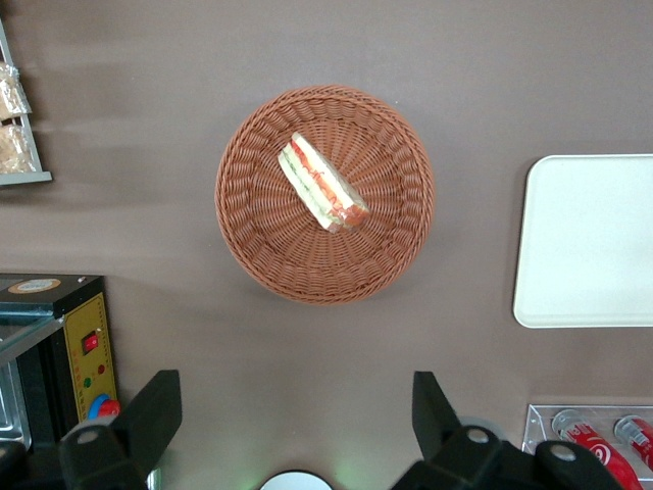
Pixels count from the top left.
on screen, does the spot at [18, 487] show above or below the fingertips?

The spot at [18, 487] appears below the fingertips in the photo.

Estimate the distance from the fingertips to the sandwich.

It's 0.34 m.

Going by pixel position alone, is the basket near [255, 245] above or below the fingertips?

The basket near [255, 245] appears above the fingertips in the image.

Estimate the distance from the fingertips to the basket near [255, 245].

It's 0.43 m.

